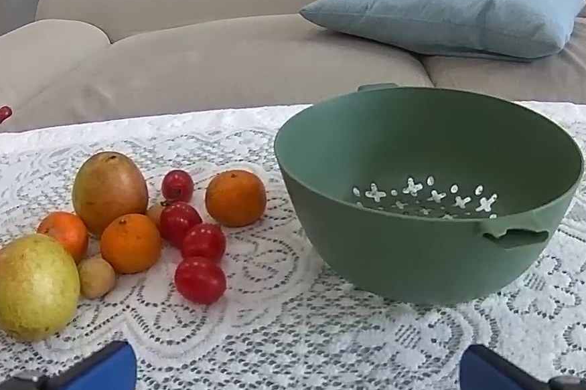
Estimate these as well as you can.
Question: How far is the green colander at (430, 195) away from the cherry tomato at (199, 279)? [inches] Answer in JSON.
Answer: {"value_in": 7.9}

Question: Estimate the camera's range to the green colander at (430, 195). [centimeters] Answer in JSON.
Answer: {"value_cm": 39.9}

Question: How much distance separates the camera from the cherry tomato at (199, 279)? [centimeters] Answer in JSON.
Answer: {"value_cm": 30.2}

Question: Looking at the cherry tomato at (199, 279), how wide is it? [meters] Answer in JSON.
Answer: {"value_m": 0.033}

